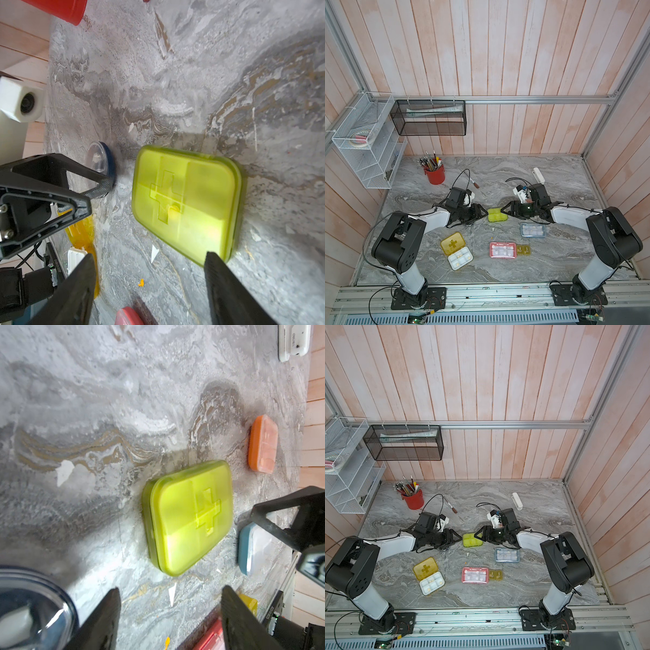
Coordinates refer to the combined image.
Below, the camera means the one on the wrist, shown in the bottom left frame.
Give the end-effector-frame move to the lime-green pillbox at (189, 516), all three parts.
0.5 in right, then 0.5 in up, then 1.9 in forward.
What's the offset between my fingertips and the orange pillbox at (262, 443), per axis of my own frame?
4.7 in right, then 1.3 in up, then 6.8 in forward.
